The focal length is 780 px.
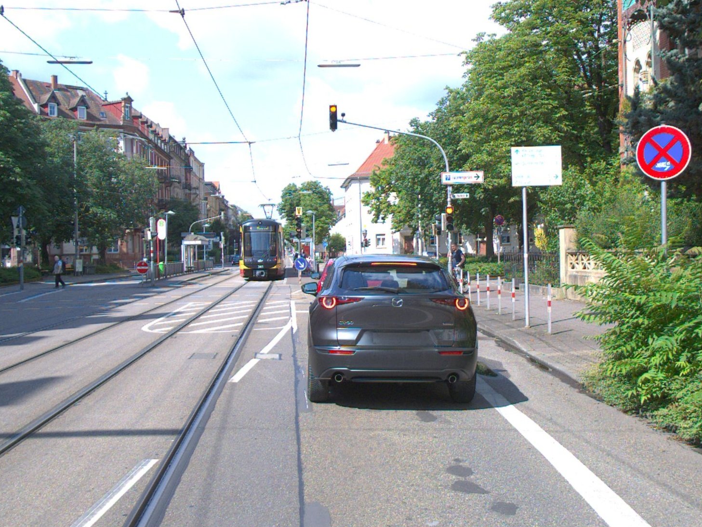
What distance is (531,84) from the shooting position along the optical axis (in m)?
32.5

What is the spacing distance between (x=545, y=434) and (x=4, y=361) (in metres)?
8.60

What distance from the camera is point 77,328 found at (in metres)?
17.2

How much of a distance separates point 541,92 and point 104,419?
28.8 metres

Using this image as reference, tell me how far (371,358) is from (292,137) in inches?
946

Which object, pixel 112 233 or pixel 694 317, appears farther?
pixel 112 233

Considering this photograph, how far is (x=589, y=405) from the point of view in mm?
8396

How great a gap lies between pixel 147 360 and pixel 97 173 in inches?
2174

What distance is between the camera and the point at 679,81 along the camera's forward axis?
41.3 feet

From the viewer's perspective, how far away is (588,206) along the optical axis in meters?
22.0

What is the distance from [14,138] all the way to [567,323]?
4016cm

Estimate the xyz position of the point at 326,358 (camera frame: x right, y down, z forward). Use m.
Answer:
(-0.24, 0.90, 7.73)

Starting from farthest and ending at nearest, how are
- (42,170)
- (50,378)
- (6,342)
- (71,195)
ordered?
(71,195), (42,170), (6,342), (50,378)

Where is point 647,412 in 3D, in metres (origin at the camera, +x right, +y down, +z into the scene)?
(2.91, 1.39, 7.60)

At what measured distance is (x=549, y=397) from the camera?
869cm

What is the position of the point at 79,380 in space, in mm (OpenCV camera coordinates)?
(-3399, 1397, 9781)

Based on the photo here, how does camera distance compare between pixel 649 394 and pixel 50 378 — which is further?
pixel 50 378

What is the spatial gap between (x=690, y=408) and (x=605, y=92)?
33.9 metres

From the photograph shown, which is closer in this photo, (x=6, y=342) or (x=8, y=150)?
(x=6, y=342)

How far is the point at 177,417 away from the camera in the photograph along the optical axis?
24.5 feet

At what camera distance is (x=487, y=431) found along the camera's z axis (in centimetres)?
688

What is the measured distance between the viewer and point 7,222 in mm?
50681

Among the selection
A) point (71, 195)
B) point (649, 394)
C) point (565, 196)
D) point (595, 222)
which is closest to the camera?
point (649, 394)
